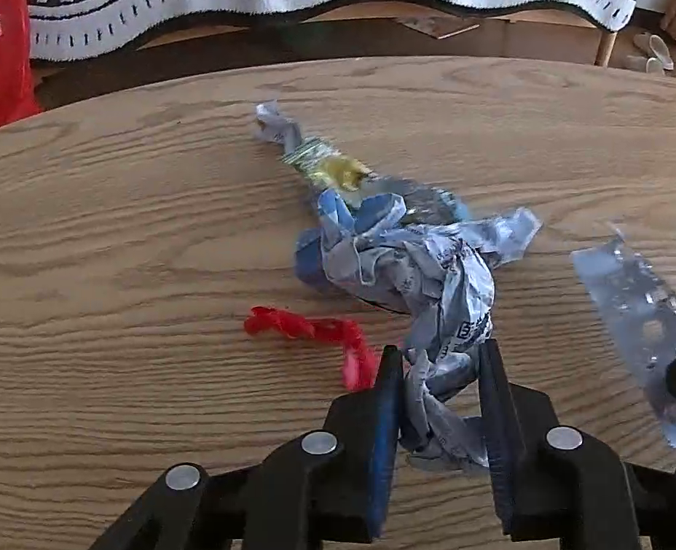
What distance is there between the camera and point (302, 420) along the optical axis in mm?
176

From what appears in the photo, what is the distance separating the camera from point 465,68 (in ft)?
1.10

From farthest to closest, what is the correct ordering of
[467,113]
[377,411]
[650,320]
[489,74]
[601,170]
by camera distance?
1. [489,74]
2. [467,113]
3. [601,170]
4. [650,320]
5. [377,411]

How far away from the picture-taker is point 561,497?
0.06 m

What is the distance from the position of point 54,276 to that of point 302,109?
0.20 m

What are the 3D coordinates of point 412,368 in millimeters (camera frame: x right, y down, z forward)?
(18, 23, 109)

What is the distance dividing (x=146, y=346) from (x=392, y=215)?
138mm

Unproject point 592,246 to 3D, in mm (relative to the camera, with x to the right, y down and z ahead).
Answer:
(140, -15, 219)

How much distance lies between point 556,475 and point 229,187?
0.767 ft

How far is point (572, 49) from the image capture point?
1269mm

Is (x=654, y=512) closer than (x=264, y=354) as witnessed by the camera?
Yes

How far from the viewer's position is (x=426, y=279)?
0.379 feet

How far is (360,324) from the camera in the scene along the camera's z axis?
0.658ft

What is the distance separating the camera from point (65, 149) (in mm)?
296

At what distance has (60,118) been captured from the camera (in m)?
0.33

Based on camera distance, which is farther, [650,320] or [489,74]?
[489,74]

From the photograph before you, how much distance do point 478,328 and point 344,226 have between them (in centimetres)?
5.3

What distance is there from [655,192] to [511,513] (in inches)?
10.92

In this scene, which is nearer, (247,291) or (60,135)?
(247,291)

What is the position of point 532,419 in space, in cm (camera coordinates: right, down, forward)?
(3.8, 3.0, 8.1)

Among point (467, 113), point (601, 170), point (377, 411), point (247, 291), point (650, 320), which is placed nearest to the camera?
point (377, 411)

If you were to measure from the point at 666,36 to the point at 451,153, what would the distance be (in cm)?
216.3

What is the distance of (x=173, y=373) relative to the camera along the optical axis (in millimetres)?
190
